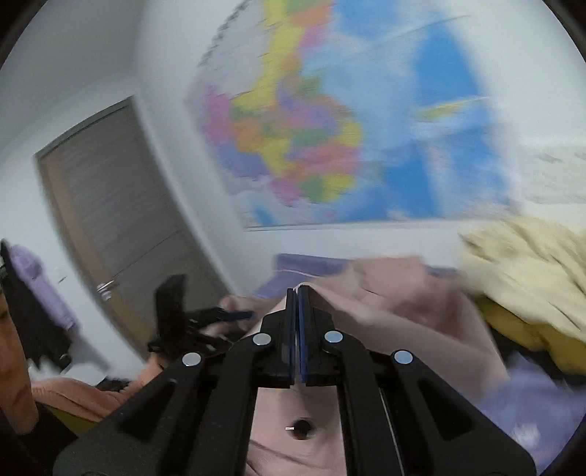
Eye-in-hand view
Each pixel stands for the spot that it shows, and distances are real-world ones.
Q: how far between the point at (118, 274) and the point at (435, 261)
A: about 169.1 cm
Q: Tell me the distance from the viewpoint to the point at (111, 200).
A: about 115.4 cm
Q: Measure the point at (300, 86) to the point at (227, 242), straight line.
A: about 97.4 cm
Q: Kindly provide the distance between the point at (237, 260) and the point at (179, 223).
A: about 56.4 cm
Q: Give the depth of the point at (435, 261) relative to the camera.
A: about 37.3 cm
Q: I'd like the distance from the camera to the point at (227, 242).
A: about 121.0 cm
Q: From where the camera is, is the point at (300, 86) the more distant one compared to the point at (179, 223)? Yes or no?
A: no
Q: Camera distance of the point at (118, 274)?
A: about 119.6 cm
